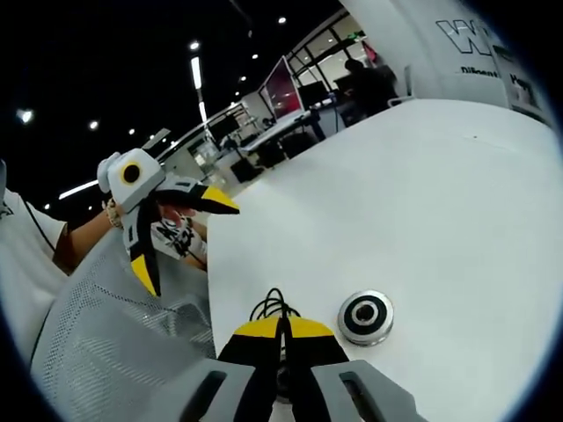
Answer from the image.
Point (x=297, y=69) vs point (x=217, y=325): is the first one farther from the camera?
yes

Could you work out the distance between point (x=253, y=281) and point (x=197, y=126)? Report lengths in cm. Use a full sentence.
Point (x=197, y=126) lies at a distance from point (x=253, y=281) of about 476.0cm.

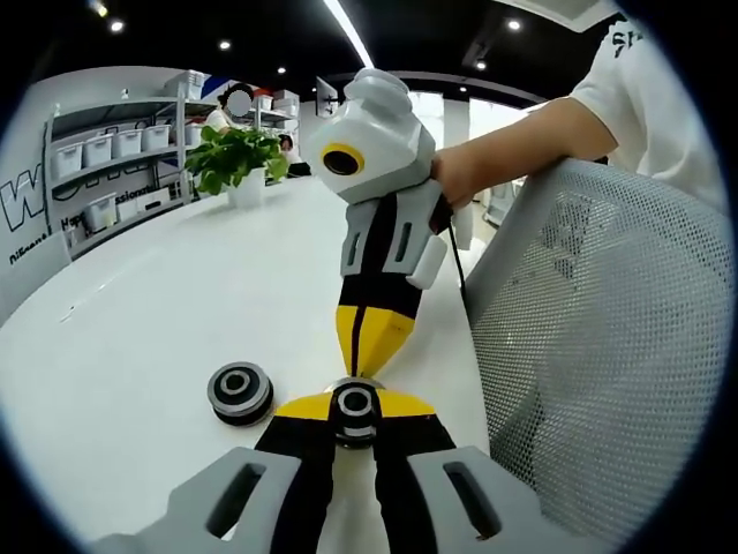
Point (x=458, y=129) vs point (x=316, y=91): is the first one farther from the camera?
yes

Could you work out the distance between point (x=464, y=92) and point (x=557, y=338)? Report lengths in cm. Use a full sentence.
Point (x=557, y=338) lies at a distance from point (x=464, y=92) of about 613.6cm.

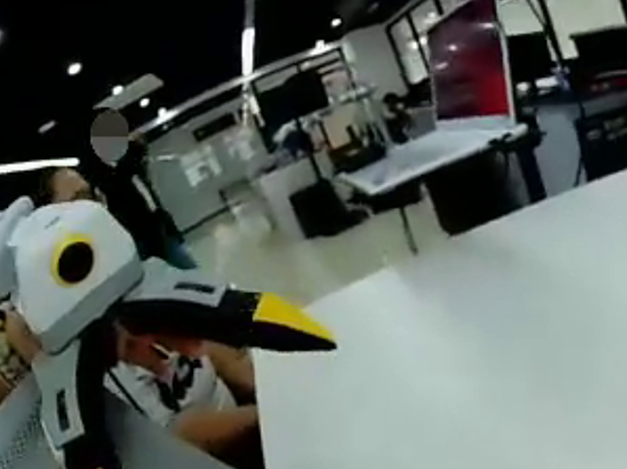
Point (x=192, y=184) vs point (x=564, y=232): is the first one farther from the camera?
yes

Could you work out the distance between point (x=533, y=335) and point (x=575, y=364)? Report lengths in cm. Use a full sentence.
Point (x=575, y=364) lies at a distance from point (x=533, y=335) of about 5.4cm.

